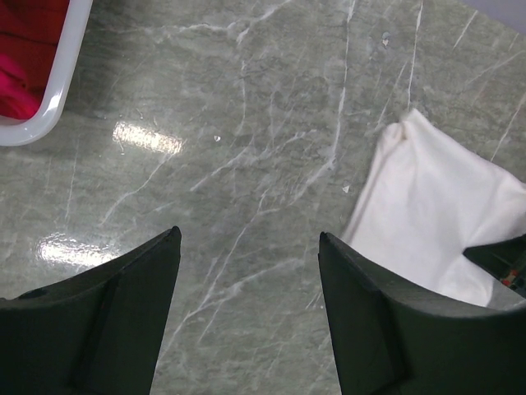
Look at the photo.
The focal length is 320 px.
Quick one: depth of the white shirt at (436, 223)?
Answer: 46.2 centimetres
How much do the fingers need to go left or right to get in line with the white shirt at (436, 223)?
Answer: right 25.5 centimetres
